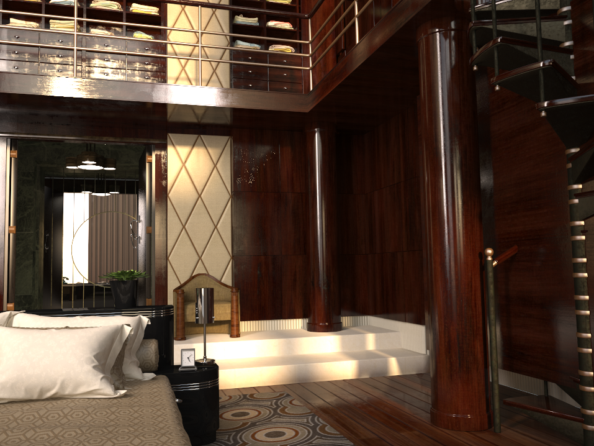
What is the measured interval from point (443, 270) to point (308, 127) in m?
2.58

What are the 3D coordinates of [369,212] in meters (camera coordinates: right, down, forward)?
(0.72, -0.10, 5.47)

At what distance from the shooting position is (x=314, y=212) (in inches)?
199

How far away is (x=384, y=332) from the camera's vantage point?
484 centimetres

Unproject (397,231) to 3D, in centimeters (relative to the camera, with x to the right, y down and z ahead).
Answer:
(89, 7, 490)

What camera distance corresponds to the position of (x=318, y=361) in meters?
4.23

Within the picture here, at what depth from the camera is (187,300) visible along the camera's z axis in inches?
192

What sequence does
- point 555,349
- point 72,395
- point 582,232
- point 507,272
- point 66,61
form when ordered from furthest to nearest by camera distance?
1. point 66,61
2. point 507,272
3. point 555,349
4. point 582,232
5. point 72,395

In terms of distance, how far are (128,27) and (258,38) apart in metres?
1.59

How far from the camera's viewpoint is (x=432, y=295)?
9.80 feet

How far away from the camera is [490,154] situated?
3.14 m

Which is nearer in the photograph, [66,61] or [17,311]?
[17,311]

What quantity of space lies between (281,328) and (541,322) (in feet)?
9.50

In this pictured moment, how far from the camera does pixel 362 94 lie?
432 cm

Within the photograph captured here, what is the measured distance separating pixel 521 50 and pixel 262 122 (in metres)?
2.94

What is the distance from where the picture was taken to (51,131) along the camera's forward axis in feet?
16.4

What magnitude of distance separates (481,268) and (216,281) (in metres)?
2.73

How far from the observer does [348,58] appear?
12.8 ft

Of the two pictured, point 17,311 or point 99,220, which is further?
point 99,220

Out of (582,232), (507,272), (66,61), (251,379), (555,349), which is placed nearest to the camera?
(582,232)

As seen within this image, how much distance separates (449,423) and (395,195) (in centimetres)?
246

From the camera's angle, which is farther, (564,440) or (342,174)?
(342,174)

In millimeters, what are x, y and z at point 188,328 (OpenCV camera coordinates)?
(-977, 952, 4940)
